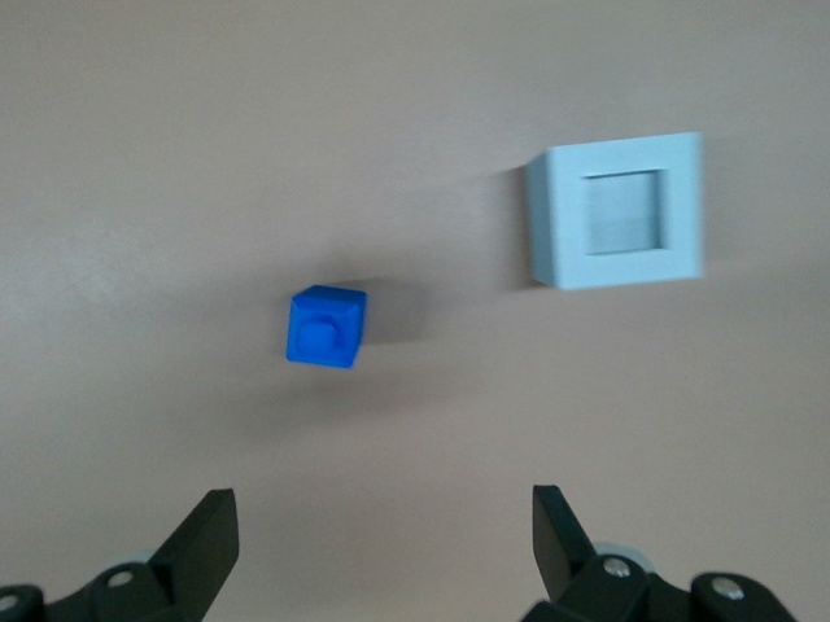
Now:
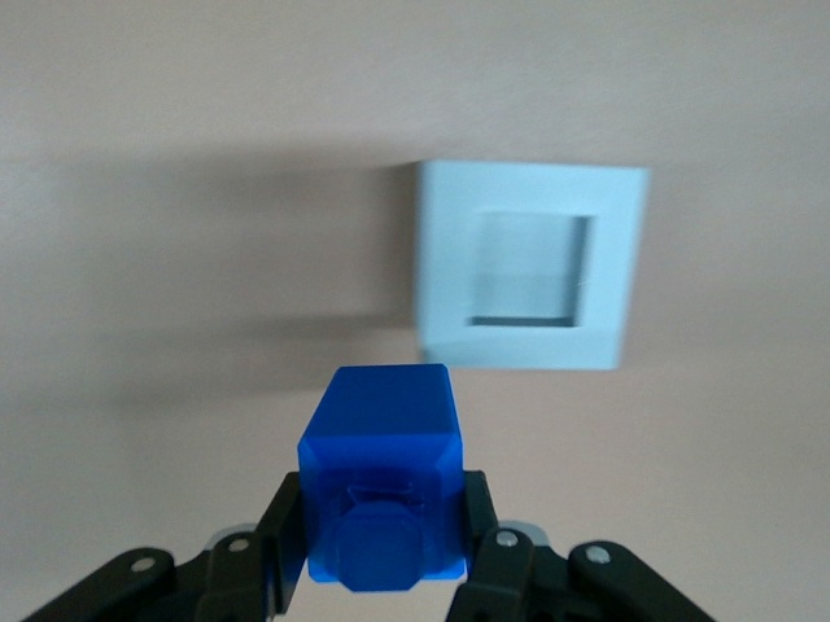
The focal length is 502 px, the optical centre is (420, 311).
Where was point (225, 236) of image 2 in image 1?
[391, 236]
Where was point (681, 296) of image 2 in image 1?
[741, 239]
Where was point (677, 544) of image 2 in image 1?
[782, 457]
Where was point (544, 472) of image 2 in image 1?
[653, 399]
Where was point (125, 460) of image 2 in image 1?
[324, 419]
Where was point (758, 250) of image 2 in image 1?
[798, 195]
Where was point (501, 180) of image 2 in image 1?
[597, 154]
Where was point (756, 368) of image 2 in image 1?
[819, 292]
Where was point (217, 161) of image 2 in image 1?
[383, 184]
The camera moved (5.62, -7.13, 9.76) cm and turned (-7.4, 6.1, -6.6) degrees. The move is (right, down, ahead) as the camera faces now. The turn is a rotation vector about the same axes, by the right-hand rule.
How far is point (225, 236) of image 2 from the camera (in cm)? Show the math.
In image 1: (391, 236)
Lens distortion: small
With the camera's turn undone = (391, 236) rotated by (7.4, -6.1, 6.6) degrees = (348, 161)
Shift in x = 348 - 225 = 123 px
Pixels from centre = 348 - 420 = -72 px
Depth = (focal length * move right - pixels from centre * move ahead) / shift = (502 * 5.62 - (-72) * 9.76) / 123 = (2821.24 - (-702.72)) / 123 = 3523.96 / 123 = 28.7 cm
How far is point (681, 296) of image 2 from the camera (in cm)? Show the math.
In image 1: (741, 239)
Lens distortion: small
With the camera's turn undone = (741, 239) rotated by (7.4, -6.1, 6.6) degrees = (686, 211)
Shift in y = 211 - 296 = -85 px
Pixels from centre = 211 - 311 = -100 px
Depth = (focal length * move down - pixels from centre * move ahead) / shift = (502 * (-7.13) - (-100) * 9.76) / (-85) = (-3579.26 - (-976)) / (-85) = -2603.26 / (-85) = 30.6 cm
